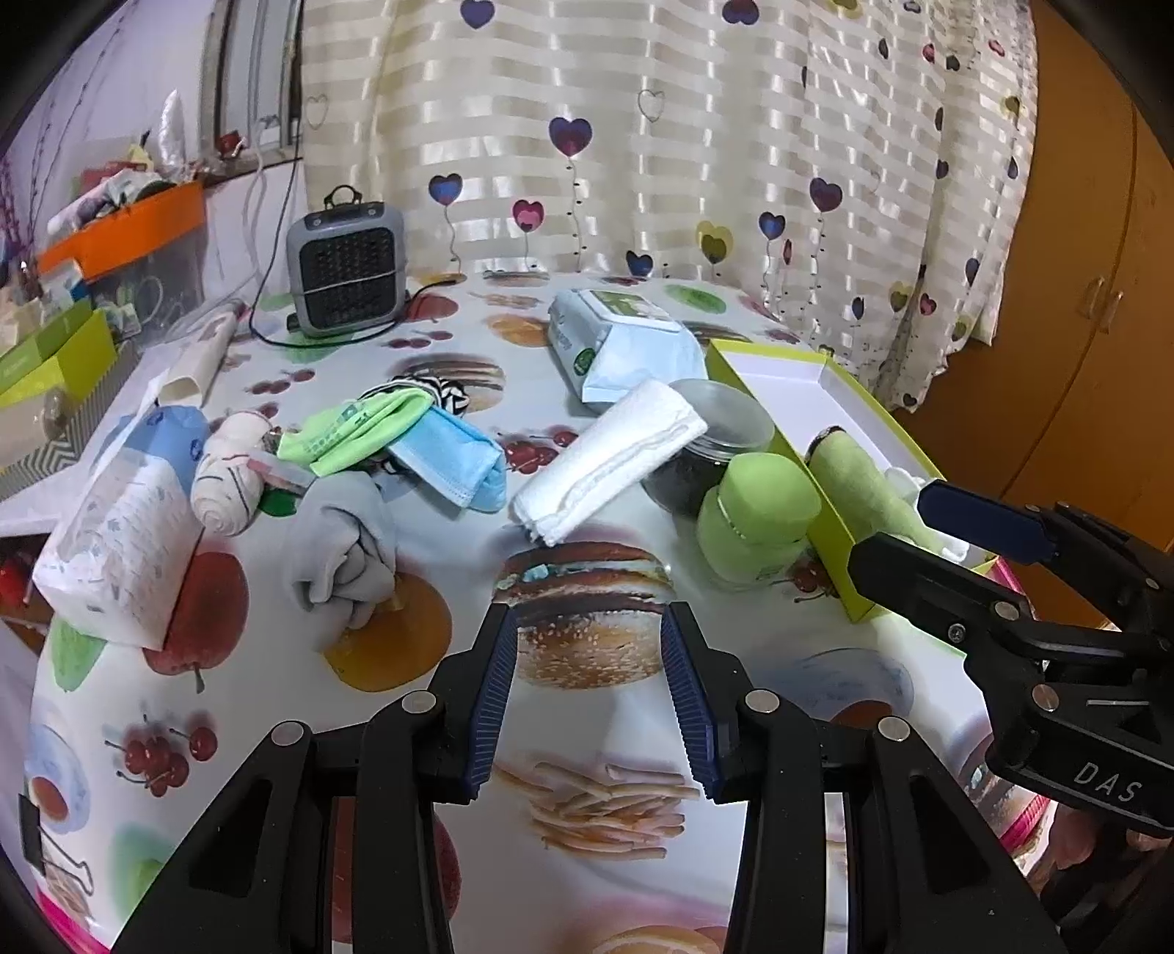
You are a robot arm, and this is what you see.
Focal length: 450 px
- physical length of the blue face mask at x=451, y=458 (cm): 6
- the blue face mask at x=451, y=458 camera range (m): 0.21
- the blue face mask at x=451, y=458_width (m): 0.04
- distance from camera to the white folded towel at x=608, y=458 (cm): 22
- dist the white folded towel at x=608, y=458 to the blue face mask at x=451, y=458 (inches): 3
